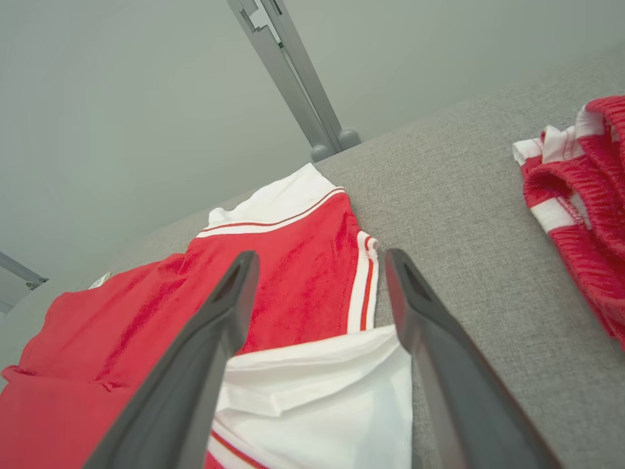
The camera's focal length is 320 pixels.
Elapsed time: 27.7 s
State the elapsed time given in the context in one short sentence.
The elapsed time is 27.7 s.

Where along the depth axis is the point at pixel (322, 384), counting from the camera?
approximately 16.0cm

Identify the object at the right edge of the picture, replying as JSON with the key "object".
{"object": "bunched ribbed red and white fabric"}

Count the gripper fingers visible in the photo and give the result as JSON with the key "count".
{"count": 2}

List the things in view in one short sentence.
A red and white garment, a ribbed red and white fabric item, two gripper fingers, a grey textured surface, a pale wall and grey metal posts are in view.

